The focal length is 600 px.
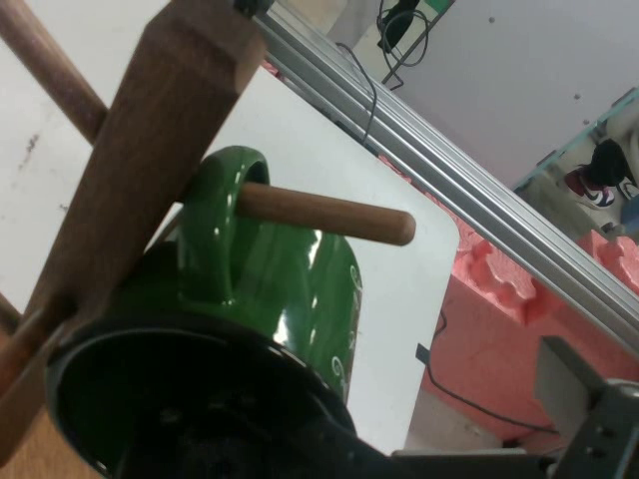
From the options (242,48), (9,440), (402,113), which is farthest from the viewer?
(402,113)

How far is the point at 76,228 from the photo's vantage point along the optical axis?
0.171 meters

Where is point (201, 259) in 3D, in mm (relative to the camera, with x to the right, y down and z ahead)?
(-30, 5, 152)

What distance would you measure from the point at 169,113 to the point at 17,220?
345mm

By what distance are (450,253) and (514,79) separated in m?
0.445

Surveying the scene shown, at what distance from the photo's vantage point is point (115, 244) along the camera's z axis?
0.171m

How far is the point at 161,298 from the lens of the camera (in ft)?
0.528

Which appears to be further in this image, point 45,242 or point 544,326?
point 544,326

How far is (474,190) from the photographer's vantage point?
35.86 inches

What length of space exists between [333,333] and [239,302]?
0.033 metres

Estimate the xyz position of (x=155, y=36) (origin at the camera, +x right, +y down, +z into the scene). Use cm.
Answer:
(-3.3, -4.1, 12.2)

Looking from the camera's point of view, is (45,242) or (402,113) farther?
(402,113)

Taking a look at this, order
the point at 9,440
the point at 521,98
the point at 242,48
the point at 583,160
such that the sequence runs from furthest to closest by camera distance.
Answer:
the point at 583,160 → the point at 521,98 → the point at 9,440 → the point at 242,48

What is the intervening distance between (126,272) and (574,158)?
2447mm

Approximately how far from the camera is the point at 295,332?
0.163 metres

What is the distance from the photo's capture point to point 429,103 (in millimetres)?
1046

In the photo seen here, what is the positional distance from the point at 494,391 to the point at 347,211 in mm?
1221

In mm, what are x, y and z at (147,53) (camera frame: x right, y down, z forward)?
(-35, -38, 124)

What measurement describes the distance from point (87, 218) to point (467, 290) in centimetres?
100.4

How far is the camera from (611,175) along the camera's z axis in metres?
2.105

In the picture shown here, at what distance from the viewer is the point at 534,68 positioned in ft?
3.165

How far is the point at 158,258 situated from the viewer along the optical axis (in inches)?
7.02

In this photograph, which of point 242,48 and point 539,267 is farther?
point 539,267
